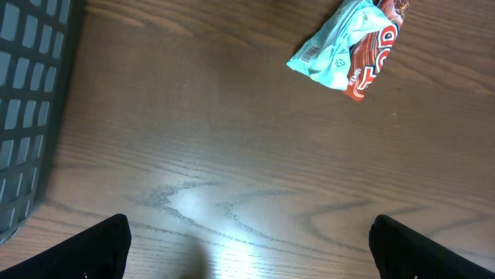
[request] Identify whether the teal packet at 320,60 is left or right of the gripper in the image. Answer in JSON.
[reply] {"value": "right"}
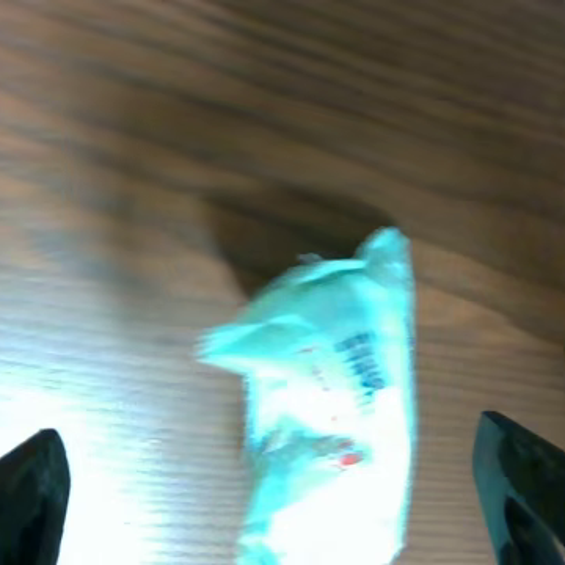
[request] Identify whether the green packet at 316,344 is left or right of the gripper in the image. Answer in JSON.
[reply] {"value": "right"}
